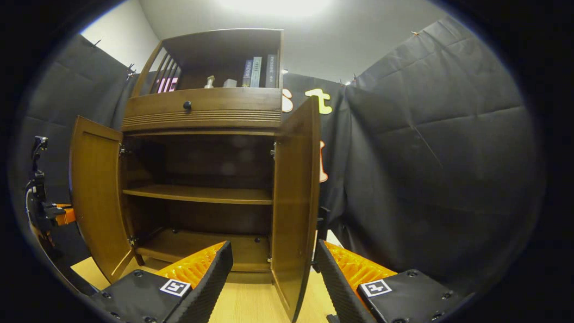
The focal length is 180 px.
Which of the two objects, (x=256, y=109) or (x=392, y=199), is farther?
(x=392, y=199)

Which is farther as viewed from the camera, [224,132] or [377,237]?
[377,237]

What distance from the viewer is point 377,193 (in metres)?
0.90

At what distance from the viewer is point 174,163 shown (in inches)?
27.91

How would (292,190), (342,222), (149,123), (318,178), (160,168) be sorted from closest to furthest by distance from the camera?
(318,178), (292,190), (149,123), (160,168), (342,222)

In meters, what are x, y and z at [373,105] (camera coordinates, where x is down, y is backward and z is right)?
(-0.411, -0.977, 0.558)

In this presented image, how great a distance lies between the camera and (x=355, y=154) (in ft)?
3.79

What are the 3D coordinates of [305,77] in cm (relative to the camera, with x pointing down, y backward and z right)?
(-83.1, -135.5, 17.3)

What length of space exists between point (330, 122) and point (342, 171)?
0.42m

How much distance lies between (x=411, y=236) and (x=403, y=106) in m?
0.73

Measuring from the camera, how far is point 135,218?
1.437 feet

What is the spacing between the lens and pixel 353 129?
47.36 inches

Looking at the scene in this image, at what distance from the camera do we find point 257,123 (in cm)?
47.8

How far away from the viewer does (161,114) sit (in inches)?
16.70

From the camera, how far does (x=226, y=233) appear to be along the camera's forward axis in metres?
0.78

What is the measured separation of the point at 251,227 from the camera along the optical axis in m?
0.80

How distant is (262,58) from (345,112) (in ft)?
2.84

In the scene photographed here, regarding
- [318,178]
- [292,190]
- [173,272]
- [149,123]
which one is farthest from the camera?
[149,123]

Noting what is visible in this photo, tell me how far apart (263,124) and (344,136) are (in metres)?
0.94

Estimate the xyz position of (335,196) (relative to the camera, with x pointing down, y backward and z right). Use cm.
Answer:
(29.0, -123.0, 35.9)

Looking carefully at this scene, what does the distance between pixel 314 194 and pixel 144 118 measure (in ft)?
1.86
